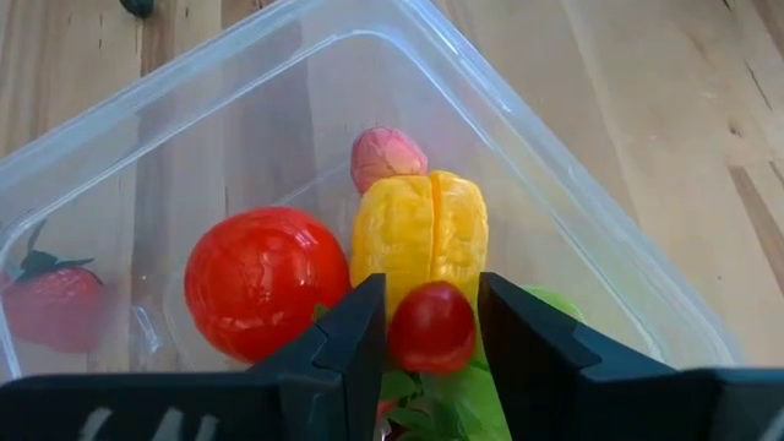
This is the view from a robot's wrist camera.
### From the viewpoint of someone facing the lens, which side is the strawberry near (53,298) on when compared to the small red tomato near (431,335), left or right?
right

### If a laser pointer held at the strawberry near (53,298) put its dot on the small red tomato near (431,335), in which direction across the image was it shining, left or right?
right

